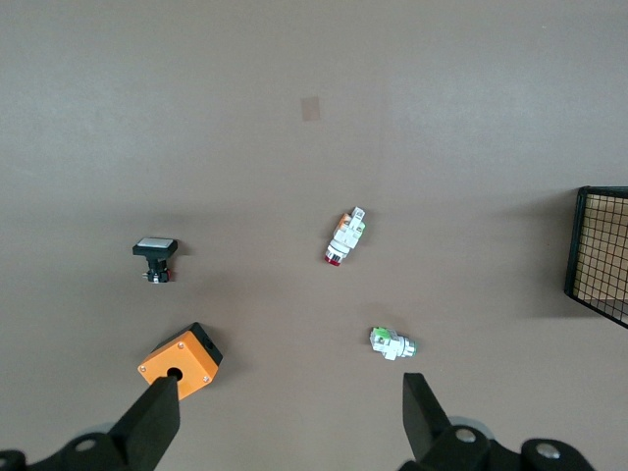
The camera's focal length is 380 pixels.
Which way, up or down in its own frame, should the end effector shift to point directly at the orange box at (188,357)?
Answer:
Down.
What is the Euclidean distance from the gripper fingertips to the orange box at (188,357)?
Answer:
387mm.
